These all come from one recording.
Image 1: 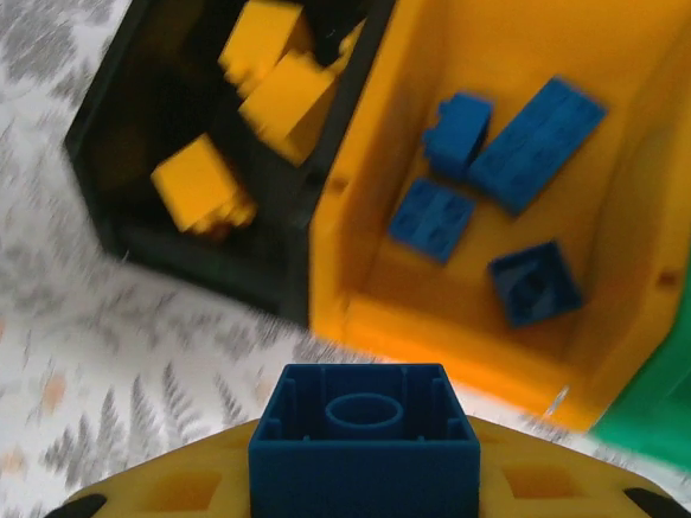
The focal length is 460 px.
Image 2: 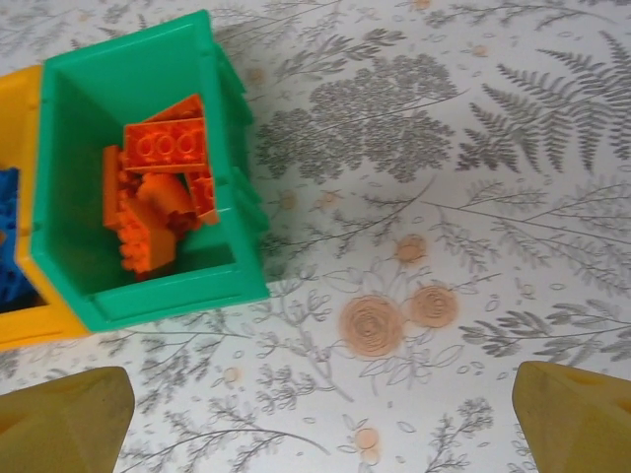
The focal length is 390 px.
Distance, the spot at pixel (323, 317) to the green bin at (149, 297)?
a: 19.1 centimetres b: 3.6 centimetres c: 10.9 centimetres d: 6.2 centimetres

c

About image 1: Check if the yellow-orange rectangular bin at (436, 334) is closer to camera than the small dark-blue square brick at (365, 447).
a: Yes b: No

b

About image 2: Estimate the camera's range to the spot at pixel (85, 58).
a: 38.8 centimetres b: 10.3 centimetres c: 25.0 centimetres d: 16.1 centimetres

c

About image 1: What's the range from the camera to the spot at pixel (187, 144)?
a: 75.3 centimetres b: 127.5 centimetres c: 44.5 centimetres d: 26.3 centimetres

d

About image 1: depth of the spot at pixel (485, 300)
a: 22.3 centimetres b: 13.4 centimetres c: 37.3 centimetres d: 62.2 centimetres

a

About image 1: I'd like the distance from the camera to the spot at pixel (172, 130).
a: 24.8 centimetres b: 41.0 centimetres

a

